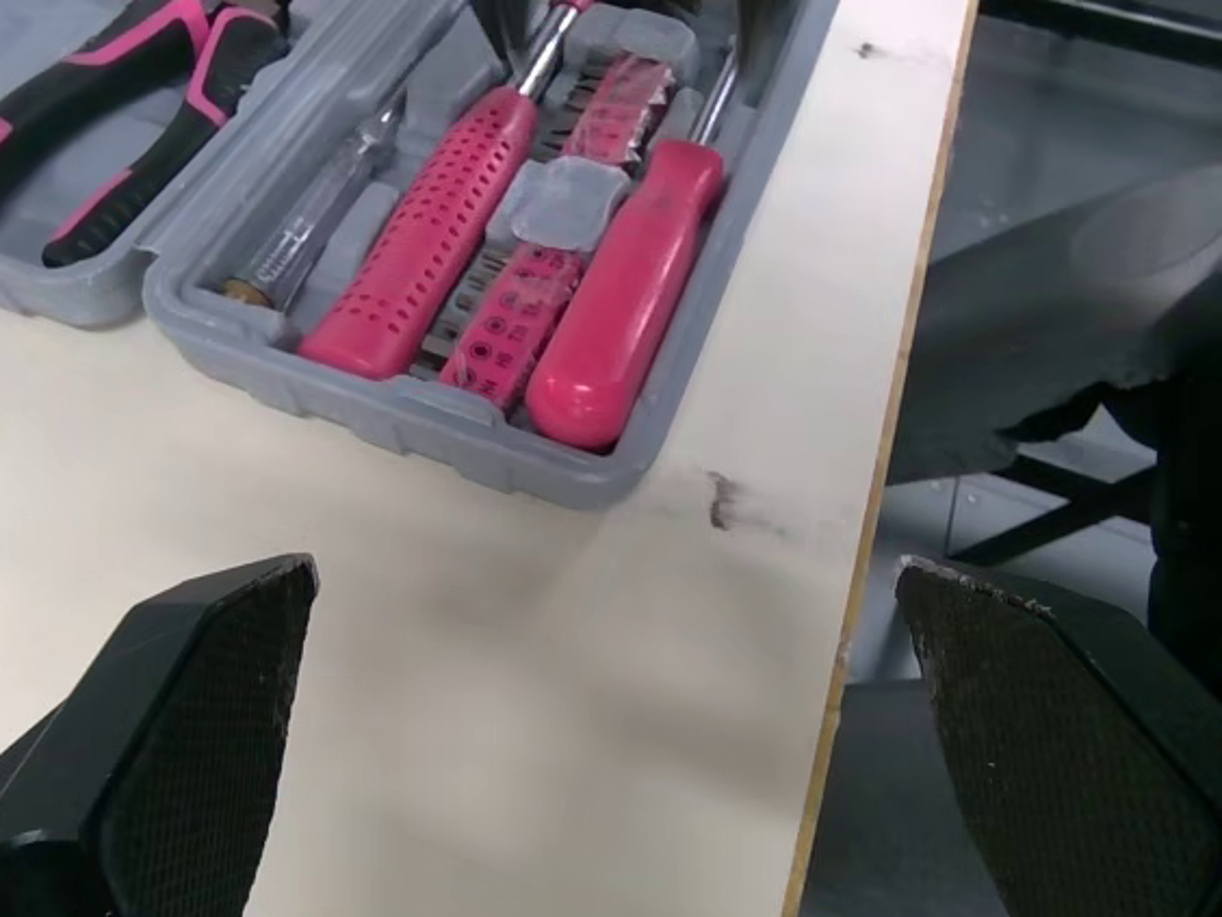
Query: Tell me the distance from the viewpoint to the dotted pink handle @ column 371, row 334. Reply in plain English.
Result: About 190 millimetres from the camera.
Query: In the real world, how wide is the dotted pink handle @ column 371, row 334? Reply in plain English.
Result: Roughly 22 millimetres.
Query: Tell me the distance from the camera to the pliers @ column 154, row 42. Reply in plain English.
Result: I'd estimate 237 millimetres.
